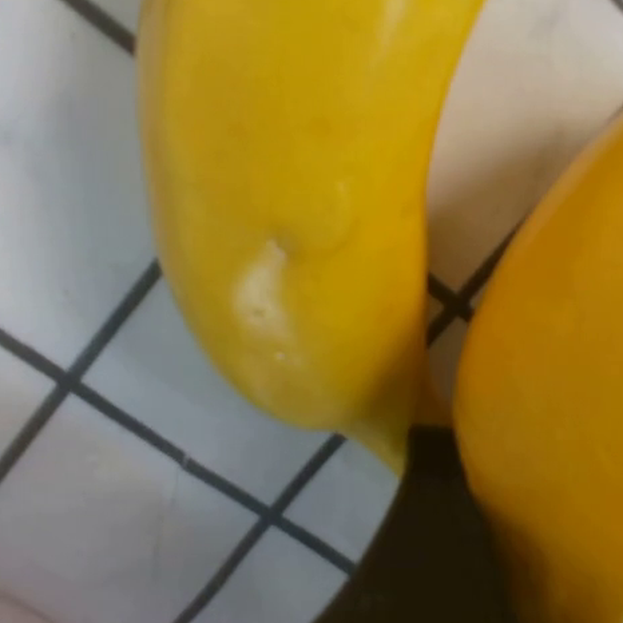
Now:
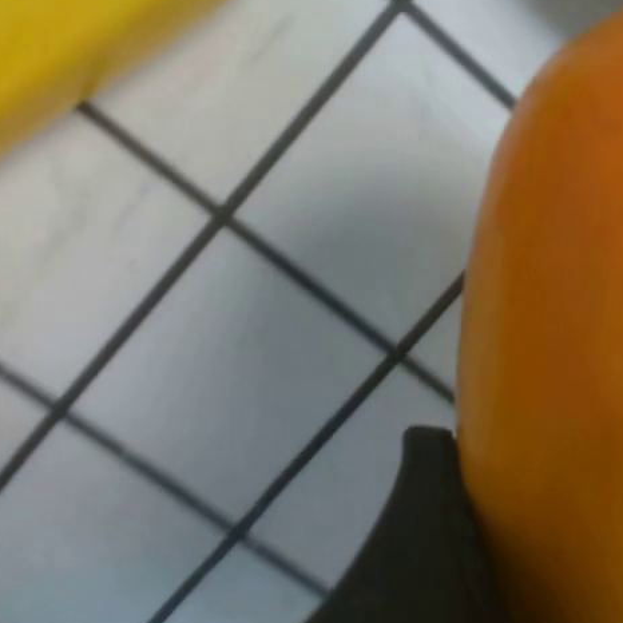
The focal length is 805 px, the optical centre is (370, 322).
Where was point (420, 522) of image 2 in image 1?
on the gripper
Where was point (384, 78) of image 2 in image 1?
out of view
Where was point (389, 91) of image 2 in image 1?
out of view
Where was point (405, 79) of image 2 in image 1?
out of view
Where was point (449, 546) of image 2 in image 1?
on the gripper
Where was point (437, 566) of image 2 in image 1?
on the gripper
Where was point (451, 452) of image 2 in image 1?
on the gripper
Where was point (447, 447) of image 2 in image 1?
on the gripper
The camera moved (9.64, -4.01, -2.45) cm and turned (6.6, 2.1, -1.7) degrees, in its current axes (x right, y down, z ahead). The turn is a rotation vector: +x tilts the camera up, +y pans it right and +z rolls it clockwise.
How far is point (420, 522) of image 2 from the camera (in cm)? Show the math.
Same point in image 1: it moves with the camera, so can't triangulate
Estimated depth ≈ 8.3 cm
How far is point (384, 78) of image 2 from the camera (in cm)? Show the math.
Same point in image 1: out of view, so can't triangulate
Estimated depth ≈ 15.5 cm
